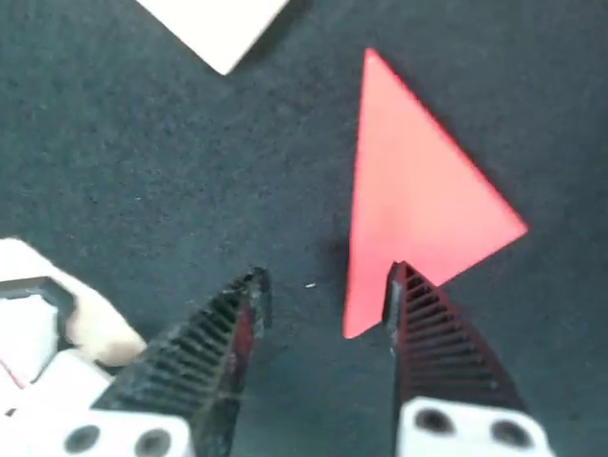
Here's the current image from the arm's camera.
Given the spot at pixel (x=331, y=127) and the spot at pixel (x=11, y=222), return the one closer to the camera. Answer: The spot at pixel (x=331, y=127)
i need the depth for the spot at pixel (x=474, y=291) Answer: 0.15 m
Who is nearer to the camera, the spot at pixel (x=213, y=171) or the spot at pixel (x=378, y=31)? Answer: The spot at pixel (x=378, y=31)
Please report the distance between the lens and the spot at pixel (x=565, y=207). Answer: 0.13 m
